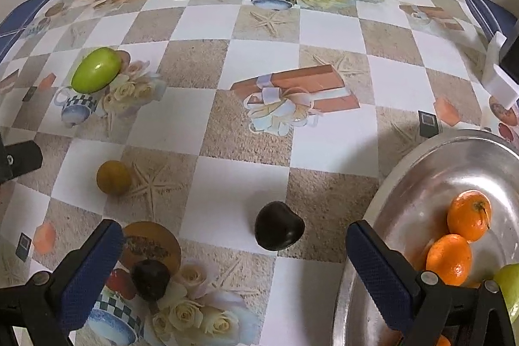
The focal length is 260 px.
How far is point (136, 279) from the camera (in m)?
0.141
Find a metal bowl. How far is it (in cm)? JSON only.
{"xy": [410, 178], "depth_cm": 13.9}
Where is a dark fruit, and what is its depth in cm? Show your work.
Location: (279, 225)
Opposite edges: (259, 246), (293, 210)
Size in the image = √((293 - 259)² + (246 - 210)²) = 50 px
Real size ≈ 2.9 cm
Depth = focal length × real size / size in the image = 260 × 2.9 / 50 = 15.1 cm
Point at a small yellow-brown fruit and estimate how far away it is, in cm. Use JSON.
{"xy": [114, 178], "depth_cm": 17.5}
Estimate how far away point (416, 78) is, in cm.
19.9
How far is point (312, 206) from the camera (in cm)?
16.6
